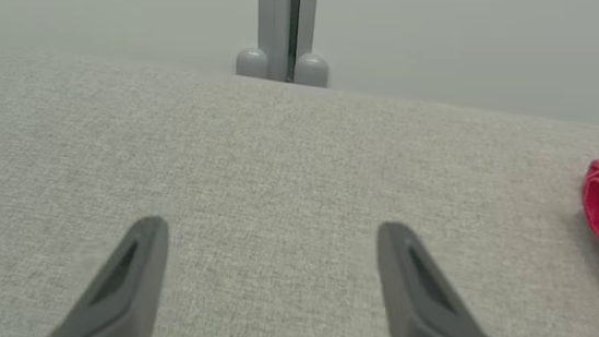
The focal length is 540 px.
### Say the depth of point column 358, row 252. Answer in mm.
213 millimeters

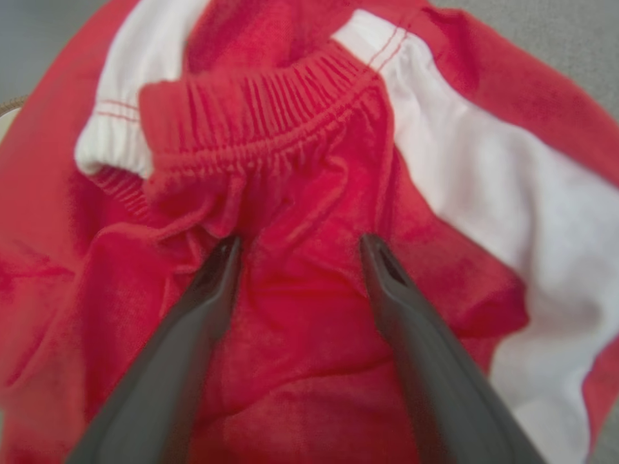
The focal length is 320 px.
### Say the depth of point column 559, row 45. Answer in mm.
109 millimeters

